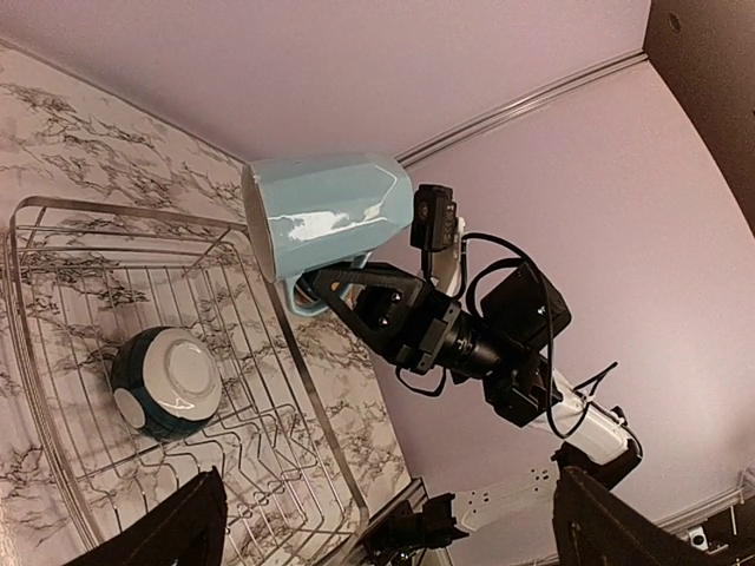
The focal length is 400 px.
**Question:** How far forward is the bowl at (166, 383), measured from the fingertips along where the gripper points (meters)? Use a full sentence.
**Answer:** Looking down the gripper's axis, the fingertips are behind the bowl at (166, 383) by 0.179 meters.

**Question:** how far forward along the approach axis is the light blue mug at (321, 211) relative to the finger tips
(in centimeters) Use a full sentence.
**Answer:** The forward offset of the light blue mug at (321, 211) from the gripper's fingertips along the approach axis is 17.8 centimeters.

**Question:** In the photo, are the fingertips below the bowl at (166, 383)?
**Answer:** Yes.

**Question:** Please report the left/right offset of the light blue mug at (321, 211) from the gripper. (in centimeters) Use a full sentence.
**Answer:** For the fingers to line up with the light blue mug at (321, 211), the hand should shift 4.1 centimeters left.

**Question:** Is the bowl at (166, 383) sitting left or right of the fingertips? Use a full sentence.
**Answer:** Relative to the end effector, the bowl at (166, 383) falls on the left.

